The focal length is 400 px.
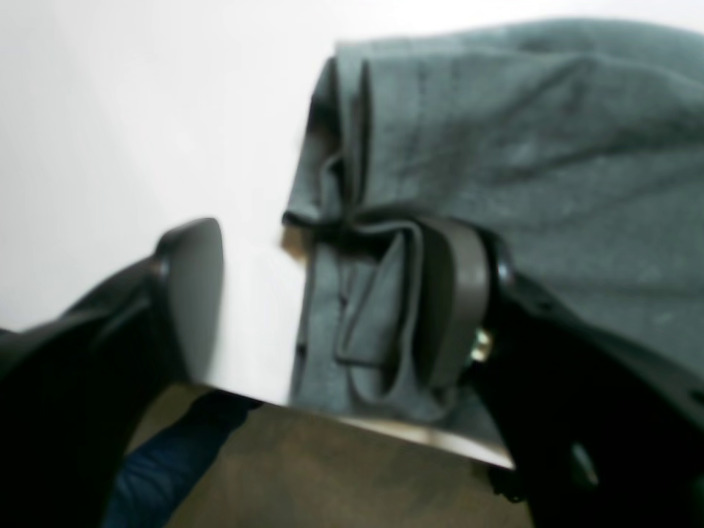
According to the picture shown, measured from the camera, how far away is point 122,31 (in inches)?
5.12

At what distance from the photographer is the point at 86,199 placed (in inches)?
5.57

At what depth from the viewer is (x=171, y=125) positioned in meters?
0.135

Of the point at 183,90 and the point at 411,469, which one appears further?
the point at 411,469

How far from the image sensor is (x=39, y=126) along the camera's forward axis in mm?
139

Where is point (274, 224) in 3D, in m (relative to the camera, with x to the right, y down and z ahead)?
(-0.027, -0.014, 0.138)

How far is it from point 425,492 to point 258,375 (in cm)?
89.0

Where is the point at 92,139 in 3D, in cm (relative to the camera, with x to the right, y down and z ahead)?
(-9.5, -4.5, 13.8)

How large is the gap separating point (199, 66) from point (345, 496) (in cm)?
98.6

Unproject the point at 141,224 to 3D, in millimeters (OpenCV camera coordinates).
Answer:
(-78, -14, 142)

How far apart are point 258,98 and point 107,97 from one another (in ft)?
0.182

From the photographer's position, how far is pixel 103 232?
0.143m

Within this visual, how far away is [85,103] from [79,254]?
56 millimetres

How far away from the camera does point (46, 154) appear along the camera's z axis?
5.52 inches

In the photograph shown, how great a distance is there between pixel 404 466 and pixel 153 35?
937 millimetres

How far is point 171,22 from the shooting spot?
0.129m

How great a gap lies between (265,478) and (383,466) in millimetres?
289

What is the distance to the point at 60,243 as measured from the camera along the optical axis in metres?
0.146

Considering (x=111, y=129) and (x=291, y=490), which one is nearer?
(x=111, y=129)

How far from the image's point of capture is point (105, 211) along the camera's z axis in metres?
0.142
